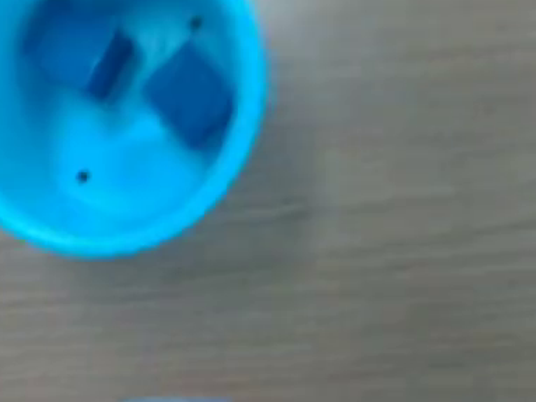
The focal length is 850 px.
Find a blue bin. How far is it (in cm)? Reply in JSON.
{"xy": [88, 177], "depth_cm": 32.1}
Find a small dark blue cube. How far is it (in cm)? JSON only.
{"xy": [188, 93], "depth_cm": 28.8}
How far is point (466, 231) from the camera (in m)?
0.320
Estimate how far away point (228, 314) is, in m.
0.333
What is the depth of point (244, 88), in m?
0.243
